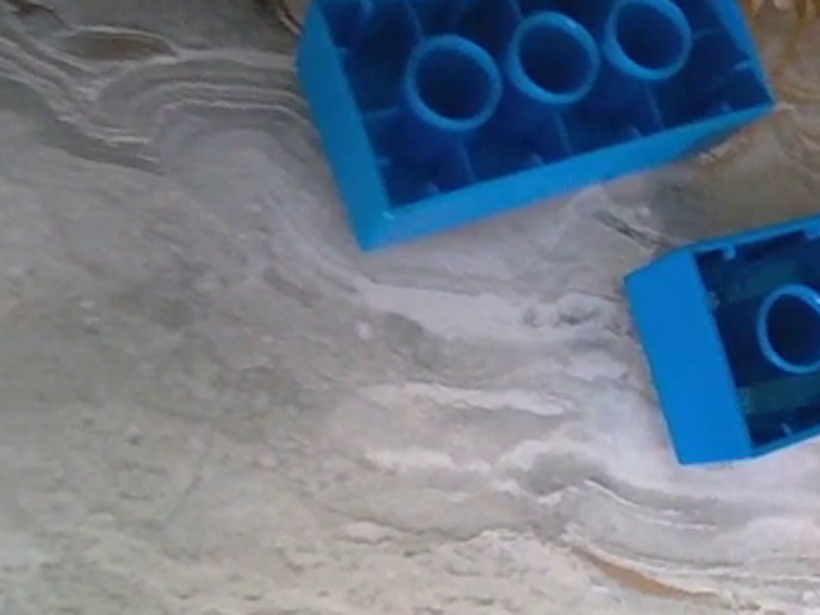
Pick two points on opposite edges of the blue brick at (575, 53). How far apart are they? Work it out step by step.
Physical size ≈ 6.7 cm
Edges: (321, 130), (740, 5)
Size in pixels = √((740 − 321)² + (130 − 5)²) = 437 px
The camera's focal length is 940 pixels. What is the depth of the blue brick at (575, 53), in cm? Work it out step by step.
Depth = focal length × physical size ÷ size in pixels = 940 × 6.7 ÷ 437 = 14.4 cm
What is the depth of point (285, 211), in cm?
14.5
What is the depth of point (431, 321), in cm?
14.8
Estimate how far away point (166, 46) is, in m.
0.14
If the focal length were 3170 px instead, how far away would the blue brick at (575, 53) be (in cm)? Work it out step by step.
Depth = focal length × physical size ÷ size in pixels = 3170 × 6.7 ÷ 437 = 48.6 cm
